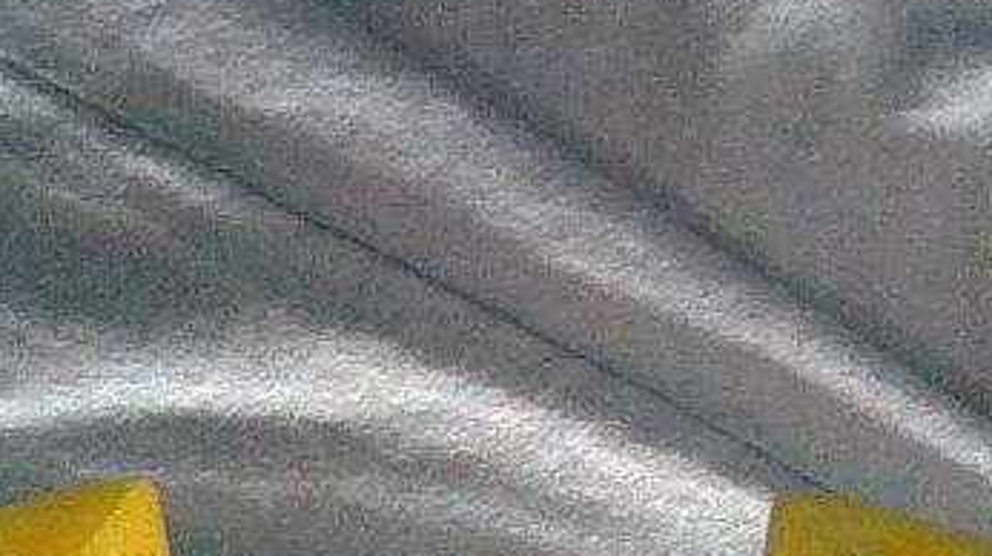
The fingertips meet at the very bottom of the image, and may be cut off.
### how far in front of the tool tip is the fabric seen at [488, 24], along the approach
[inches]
Close to 3.2 inches.

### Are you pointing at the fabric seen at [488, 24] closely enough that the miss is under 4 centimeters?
yes

